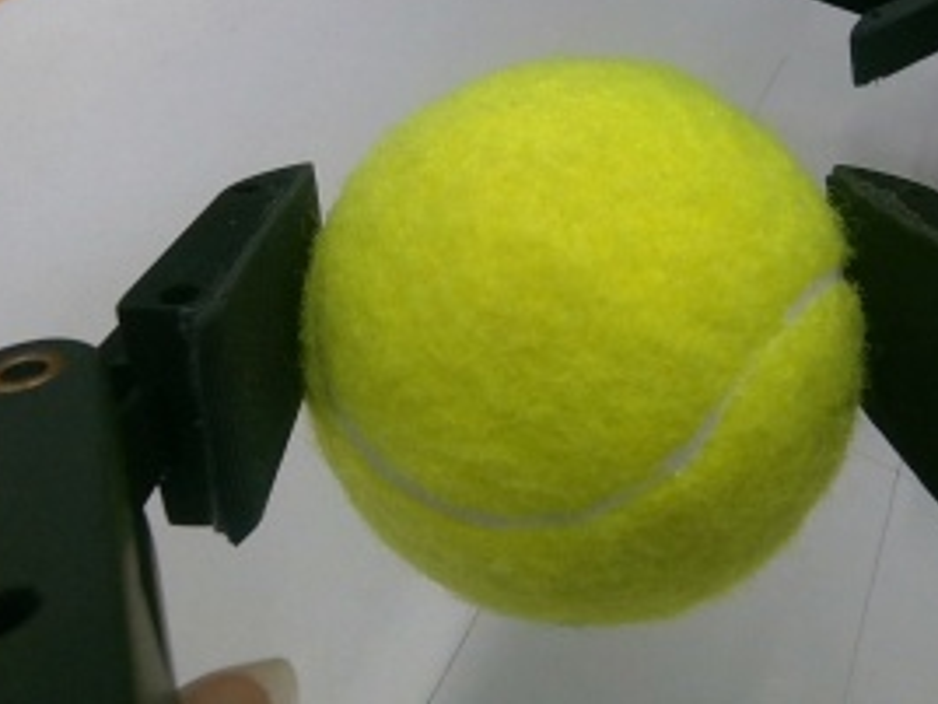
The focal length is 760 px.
Q1. i wonder if the tennis ball is wider than 15 cm
A1. no

Q2. distance camera the tennis ball
(Unit: centimetres) Digits only.
A2. 7.8

